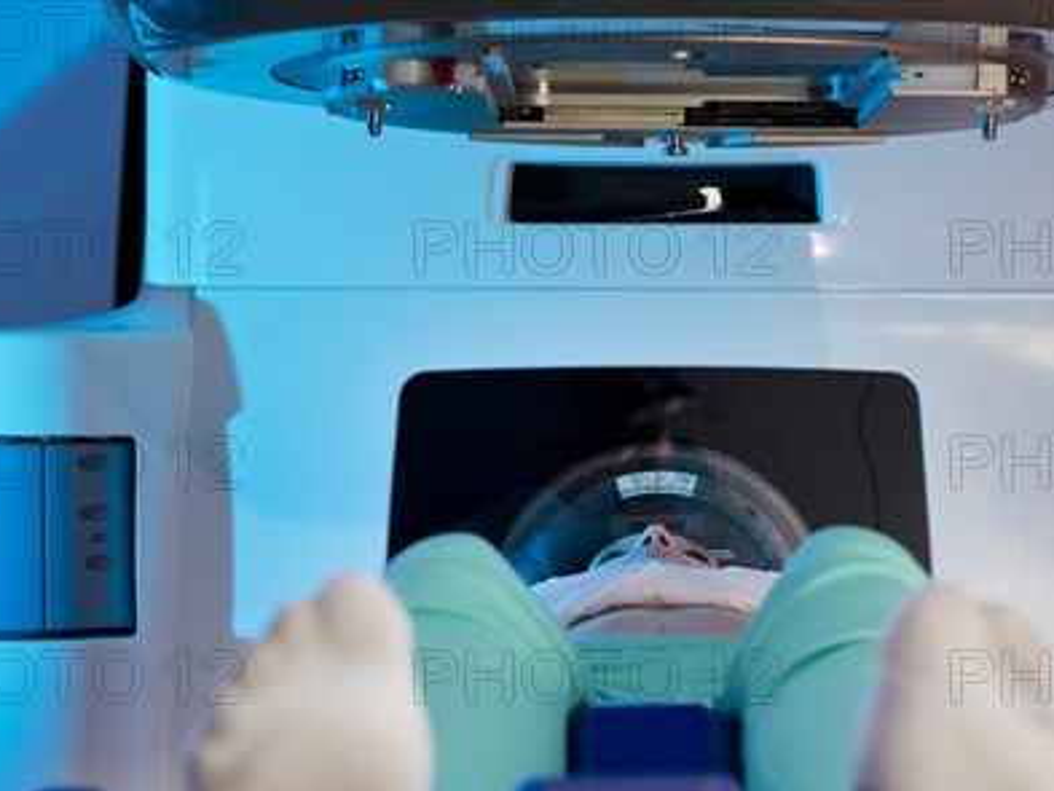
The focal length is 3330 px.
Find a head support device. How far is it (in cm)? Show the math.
Pixel: (650, 500)
Opposite edges: (516, 518), (792, 505)
Apparent size = √((792 - 516)² + (518 - 505)²) = 276 px
Actual size ≈ 23.9 cm
Depth = focal length · actual size / apparent size = 3330 · 23.9 / 276 = 288.4 cm
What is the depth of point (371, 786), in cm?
175.3
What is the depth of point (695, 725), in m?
2.209
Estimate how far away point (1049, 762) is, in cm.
175.0
